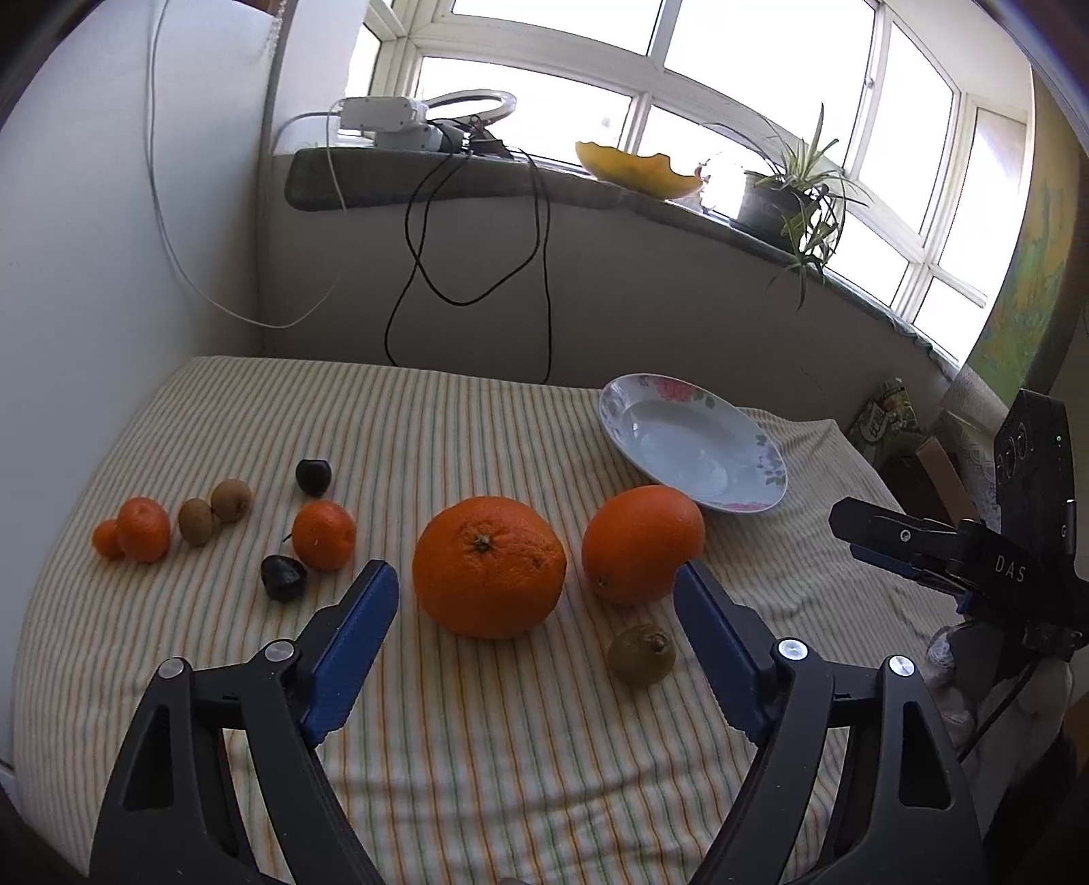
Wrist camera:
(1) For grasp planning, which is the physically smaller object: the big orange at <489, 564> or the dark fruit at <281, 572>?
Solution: The dark fruit
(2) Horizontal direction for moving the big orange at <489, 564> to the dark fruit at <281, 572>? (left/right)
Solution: Left
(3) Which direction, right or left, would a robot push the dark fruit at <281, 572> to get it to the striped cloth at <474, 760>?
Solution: Right
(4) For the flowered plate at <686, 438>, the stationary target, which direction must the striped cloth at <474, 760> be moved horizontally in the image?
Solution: Right
